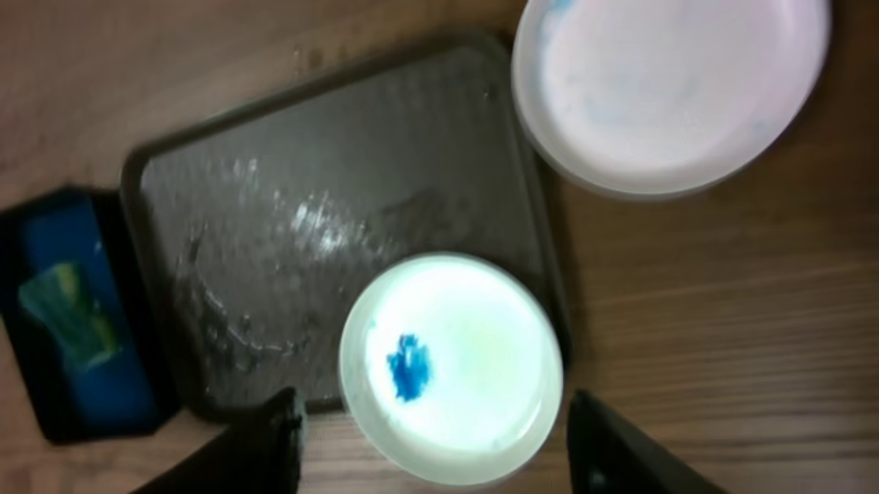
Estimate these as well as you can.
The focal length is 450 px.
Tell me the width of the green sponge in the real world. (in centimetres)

I'd say 6.2 centimetres.

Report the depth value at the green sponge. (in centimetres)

Estimated at 47.8 centimetres.

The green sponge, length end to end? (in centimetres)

Probably 11.8 centimetres.

